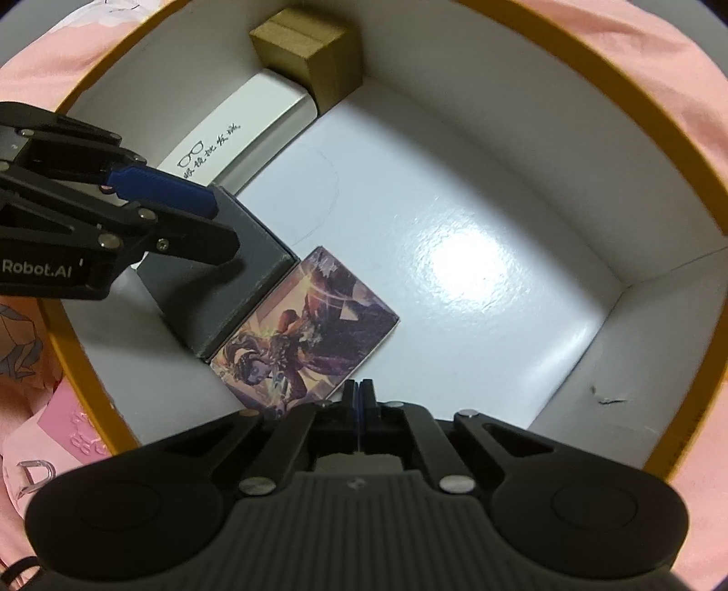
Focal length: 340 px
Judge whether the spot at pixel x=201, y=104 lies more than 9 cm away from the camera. yep
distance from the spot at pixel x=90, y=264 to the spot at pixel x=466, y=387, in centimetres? 17.4 cm
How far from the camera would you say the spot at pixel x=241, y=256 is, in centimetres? 16.2 cm
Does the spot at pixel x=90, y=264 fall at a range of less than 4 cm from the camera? nope
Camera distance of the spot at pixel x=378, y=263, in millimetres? 186 mm
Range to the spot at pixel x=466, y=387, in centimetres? 17.3 cm
